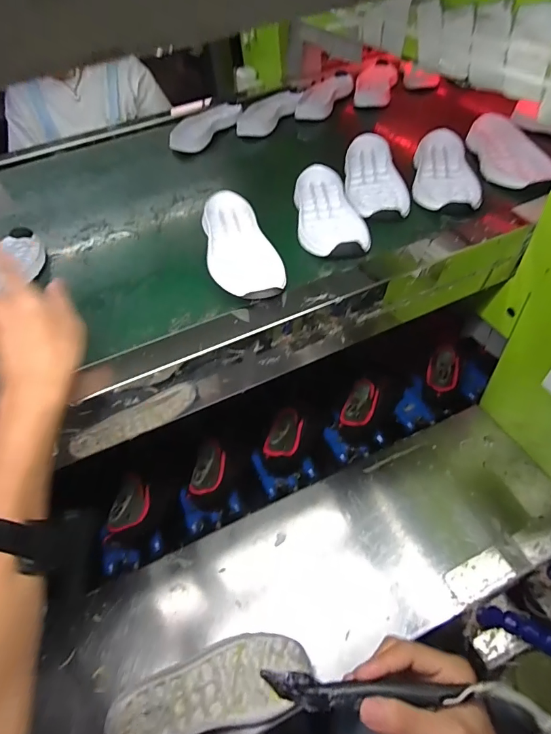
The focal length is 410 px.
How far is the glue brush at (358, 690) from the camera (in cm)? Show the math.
Edges: (260, 677), (465, 689)
Physical span across the view ≈ 15.1 cm
Span in pixels = sqrt((465 - 260)^2 + (689 - 677)^2) = 205 px
Distance from the camera = focal length * physical span / span in pixels = 410 * 15.1 / 205 = 30.2 cm
